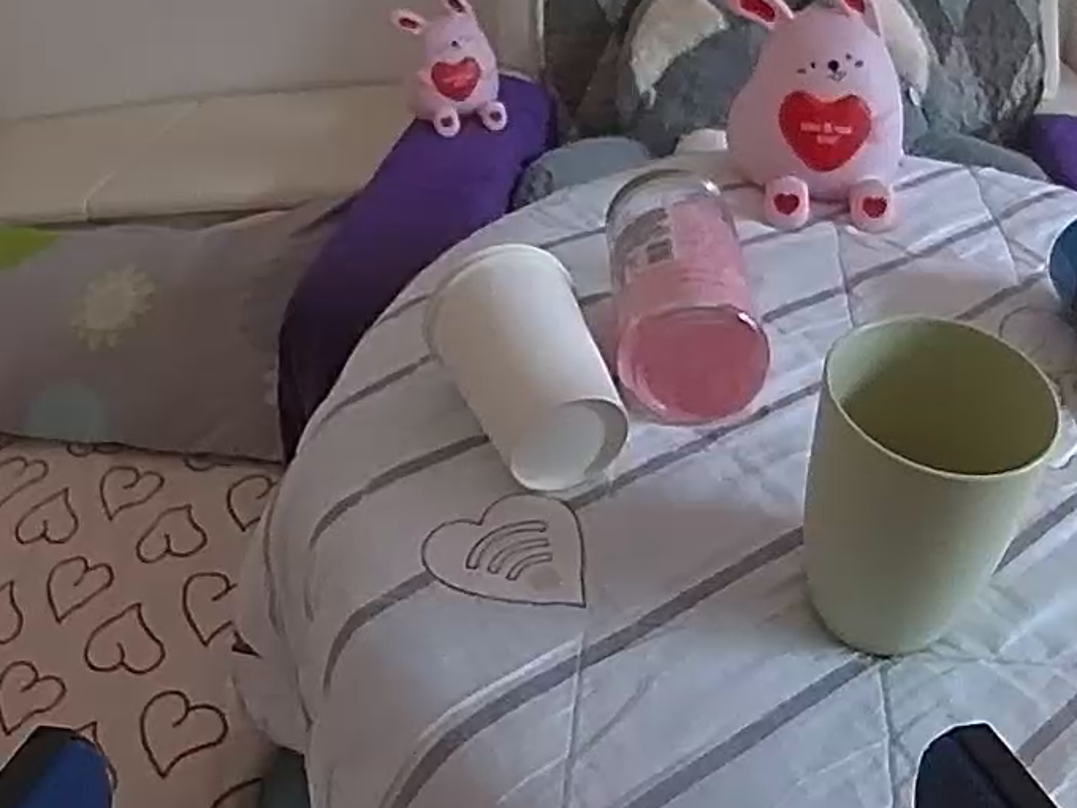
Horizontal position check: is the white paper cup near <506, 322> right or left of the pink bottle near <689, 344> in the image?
left
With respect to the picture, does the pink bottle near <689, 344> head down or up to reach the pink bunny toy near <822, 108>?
up
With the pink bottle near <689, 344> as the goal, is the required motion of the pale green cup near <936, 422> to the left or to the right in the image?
left
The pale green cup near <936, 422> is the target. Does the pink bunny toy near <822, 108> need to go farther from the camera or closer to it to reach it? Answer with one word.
closer
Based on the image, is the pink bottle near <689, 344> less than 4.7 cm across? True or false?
false
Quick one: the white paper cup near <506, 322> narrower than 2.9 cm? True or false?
false
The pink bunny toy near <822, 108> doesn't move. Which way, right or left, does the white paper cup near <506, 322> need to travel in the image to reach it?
right
